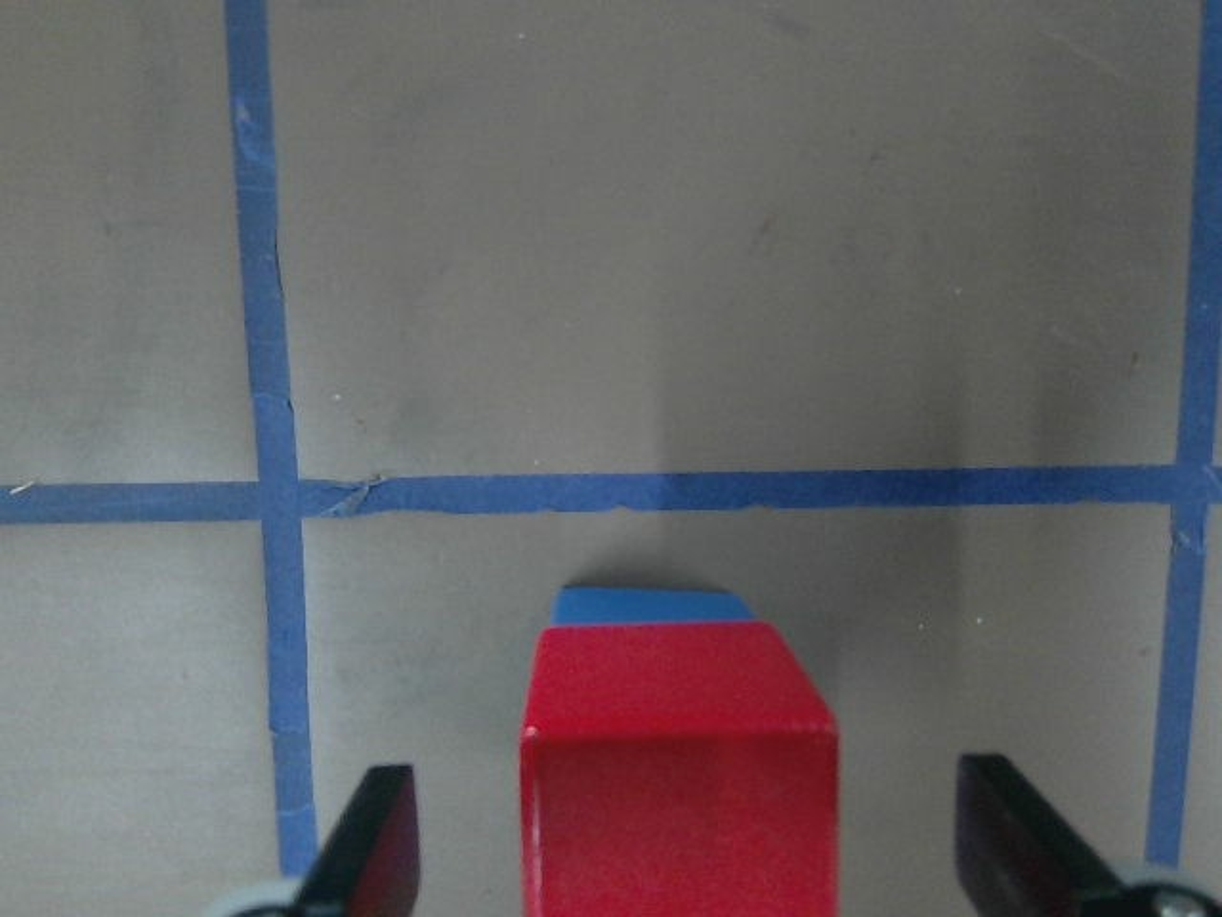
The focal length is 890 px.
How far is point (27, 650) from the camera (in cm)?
22.8
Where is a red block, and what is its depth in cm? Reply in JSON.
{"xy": [680, 784], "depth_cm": 14.0}
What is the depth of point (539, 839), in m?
0.140
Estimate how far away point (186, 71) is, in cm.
21.1
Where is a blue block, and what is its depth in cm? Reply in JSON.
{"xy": [652, 608], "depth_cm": 21.4}
